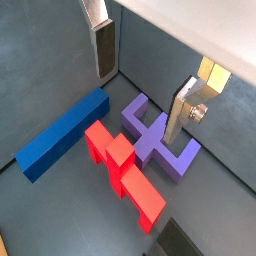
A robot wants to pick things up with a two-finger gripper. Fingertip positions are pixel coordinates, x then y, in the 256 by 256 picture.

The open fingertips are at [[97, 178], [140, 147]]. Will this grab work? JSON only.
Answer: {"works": true}

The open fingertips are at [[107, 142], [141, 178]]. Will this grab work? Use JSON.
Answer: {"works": true}

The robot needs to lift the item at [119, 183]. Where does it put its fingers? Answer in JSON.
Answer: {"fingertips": [[102, 174], [136, 150]]}

